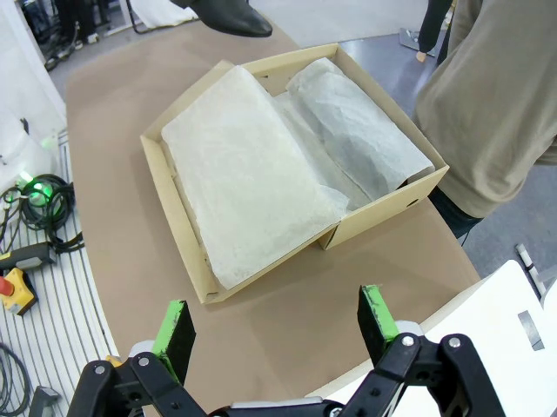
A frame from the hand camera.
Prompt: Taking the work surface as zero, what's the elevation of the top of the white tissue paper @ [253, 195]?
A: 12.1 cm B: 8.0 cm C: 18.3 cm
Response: A

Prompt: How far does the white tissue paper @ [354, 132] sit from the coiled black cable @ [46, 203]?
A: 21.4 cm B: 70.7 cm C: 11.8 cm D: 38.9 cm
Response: B

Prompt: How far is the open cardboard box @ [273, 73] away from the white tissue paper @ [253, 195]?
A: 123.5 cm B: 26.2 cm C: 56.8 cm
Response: B

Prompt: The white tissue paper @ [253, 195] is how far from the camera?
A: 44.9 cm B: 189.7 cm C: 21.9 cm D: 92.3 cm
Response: A

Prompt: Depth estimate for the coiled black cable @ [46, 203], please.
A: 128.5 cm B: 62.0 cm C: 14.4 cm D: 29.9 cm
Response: B

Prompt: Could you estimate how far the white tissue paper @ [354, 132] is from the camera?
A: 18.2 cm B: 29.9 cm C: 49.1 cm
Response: C

